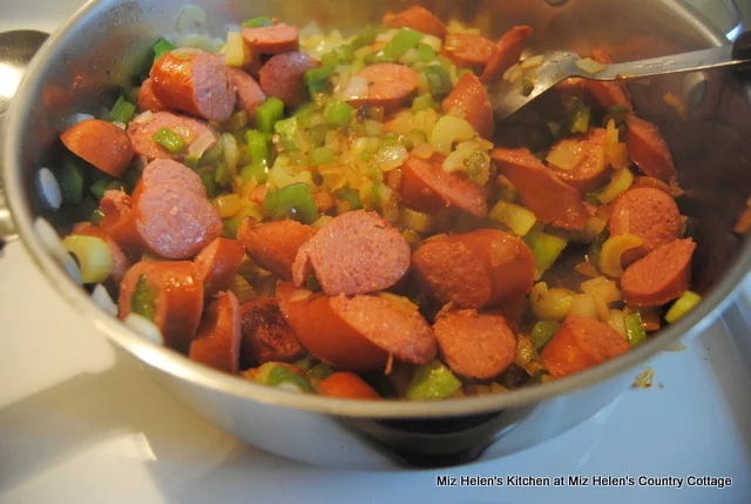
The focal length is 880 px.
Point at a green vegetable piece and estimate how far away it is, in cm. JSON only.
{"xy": [291, 203], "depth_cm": 29.3}
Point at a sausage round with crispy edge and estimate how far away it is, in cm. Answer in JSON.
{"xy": [353, 255], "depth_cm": 27.6}
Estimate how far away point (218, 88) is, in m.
0.317
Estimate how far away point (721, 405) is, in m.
0.287
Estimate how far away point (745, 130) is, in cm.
29.1
